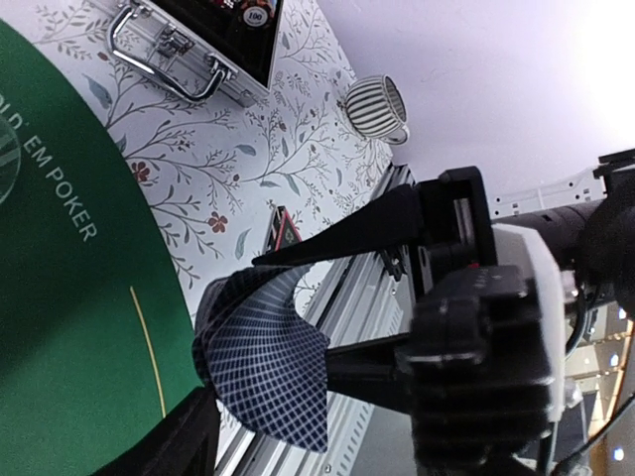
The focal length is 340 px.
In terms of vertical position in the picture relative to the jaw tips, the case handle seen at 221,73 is further up.
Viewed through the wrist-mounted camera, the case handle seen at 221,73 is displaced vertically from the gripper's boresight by 3.9 inches up.
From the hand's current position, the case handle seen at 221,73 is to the left.
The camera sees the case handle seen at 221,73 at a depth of 9.9 inches.
